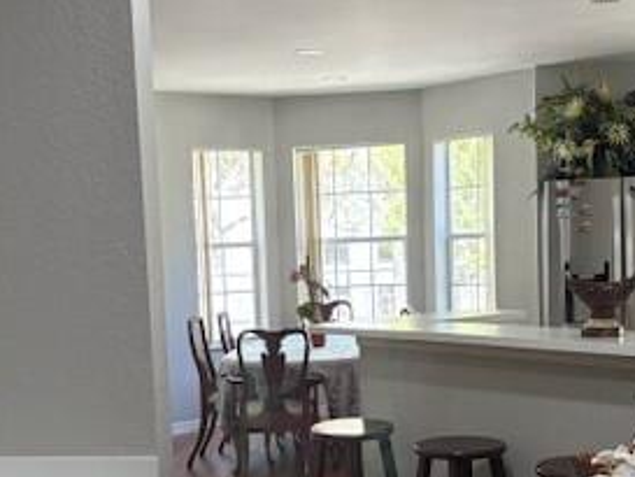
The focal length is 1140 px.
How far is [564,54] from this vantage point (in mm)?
7308

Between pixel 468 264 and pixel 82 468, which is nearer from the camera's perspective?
pixel 82 468

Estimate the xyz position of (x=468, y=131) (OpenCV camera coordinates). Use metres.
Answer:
(1.09, -0.76, 8.35)

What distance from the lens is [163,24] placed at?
5.69m

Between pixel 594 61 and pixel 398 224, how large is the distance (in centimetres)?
201

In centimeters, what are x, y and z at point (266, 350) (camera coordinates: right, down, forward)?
(-29, 63, 638)

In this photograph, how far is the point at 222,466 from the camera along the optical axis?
7.03 meters

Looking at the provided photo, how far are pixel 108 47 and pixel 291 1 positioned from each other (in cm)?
256

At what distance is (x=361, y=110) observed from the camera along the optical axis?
28.9ft

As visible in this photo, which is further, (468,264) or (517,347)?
(468,264)

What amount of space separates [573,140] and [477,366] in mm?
3196

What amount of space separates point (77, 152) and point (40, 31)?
1.00ft

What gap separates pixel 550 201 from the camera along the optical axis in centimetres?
737

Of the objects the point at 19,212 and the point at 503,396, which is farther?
the point at 503,396

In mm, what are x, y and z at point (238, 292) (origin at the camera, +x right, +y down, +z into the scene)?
(-601, 411, 8697)

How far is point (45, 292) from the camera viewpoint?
9.30ft

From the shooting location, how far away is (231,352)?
7.78 metres

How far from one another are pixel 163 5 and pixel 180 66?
1840 mm

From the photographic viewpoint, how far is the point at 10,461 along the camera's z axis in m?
2.86

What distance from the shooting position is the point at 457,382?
409 cm

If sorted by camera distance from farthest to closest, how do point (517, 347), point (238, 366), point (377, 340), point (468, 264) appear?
point (468, 264) > point (238, 366) > point (377, 340) > point (517, 347)

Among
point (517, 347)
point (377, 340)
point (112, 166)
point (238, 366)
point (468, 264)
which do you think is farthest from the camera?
point (468, 264)

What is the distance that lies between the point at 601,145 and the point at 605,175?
19cm
